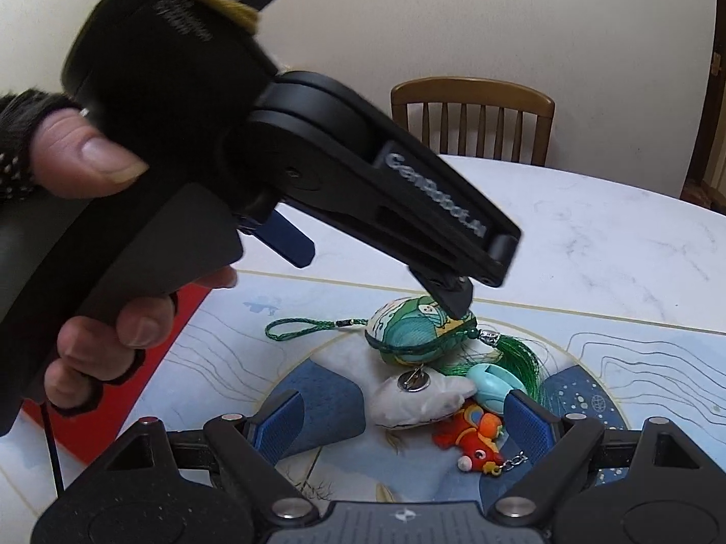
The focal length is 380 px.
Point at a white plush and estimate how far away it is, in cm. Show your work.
Position in the image: (418, 398)
Edges: (366, 410), (473, 383)
Span in the image = sqrt((473 - 366)**2 + (410 - 383)**2) = 110 px
Actual span ~ 5.9 cm
Depth = focal length * actual span / span in the image = 380 * 5.9 / 110 = 20.4 cm
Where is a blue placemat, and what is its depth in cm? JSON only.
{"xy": [689, 388], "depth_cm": 21.7}
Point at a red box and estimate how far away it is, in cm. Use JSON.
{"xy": [141, 380], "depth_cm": 23.1}
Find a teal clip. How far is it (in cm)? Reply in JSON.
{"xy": [490, 385], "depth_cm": 20.2}
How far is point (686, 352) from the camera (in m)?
0.242
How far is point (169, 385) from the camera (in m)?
0.236
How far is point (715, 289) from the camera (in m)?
0.294
